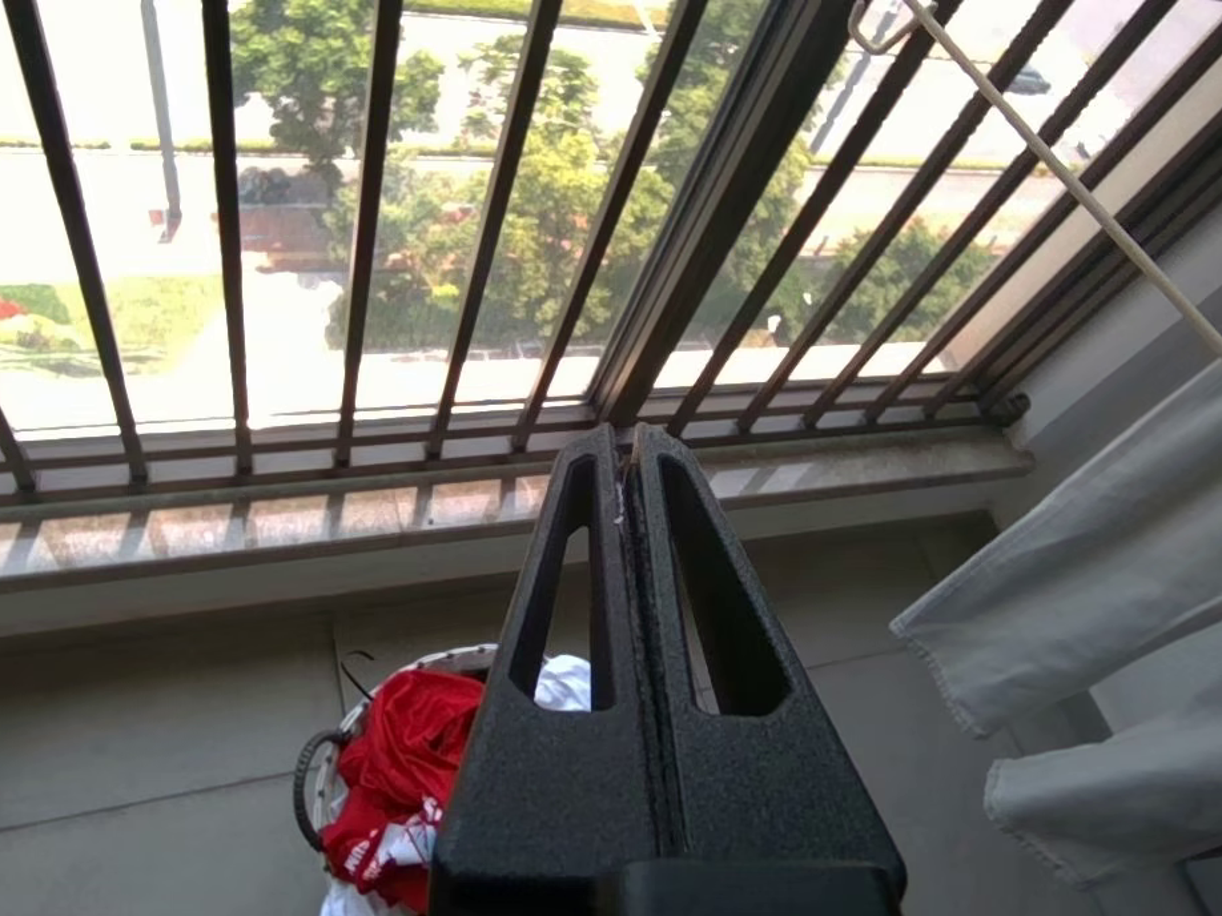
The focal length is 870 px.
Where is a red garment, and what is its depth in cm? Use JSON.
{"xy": [400, 763], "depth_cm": 96.2}
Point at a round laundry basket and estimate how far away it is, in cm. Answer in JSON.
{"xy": [328, 783], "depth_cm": 99.9}
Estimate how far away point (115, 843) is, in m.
1.239
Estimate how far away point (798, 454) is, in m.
1.528
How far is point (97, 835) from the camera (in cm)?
123.9
